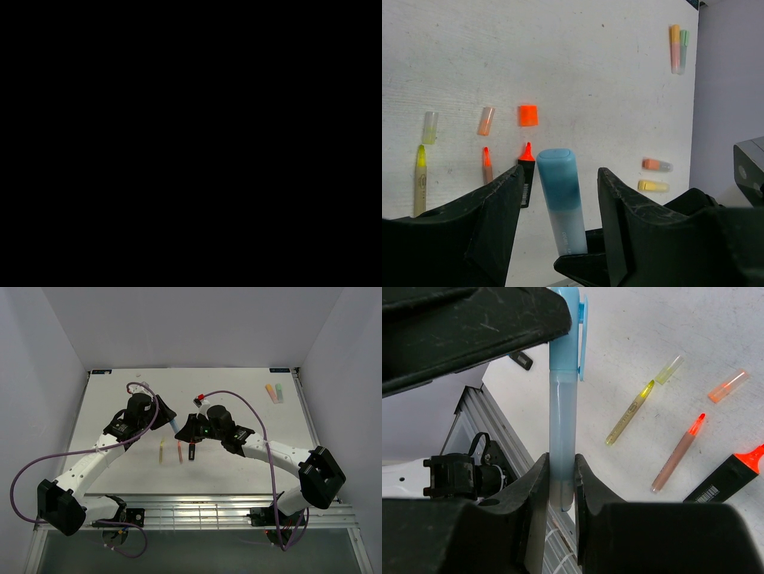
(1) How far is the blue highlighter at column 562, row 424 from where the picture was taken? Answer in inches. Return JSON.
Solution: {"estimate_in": 4.7}
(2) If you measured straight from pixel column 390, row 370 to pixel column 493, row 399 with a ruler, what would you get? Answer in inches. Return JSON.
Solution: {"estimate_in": 20.8}
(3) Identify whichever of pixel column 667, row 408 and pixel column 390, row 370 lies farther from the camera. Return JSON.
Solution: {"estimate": "pixel column 667, row 408"}
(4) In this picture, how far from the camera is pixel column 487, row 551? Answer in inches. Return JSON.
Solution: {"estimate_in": 1.7}
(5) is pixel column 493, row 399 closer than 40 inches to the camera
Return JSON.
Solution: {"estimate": true}
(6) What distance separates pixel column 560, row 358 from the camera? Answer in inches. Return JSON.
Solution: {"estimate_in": 4.4}
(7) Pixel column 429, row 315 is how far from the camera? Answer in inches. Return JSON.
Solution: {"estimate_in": 3.2}
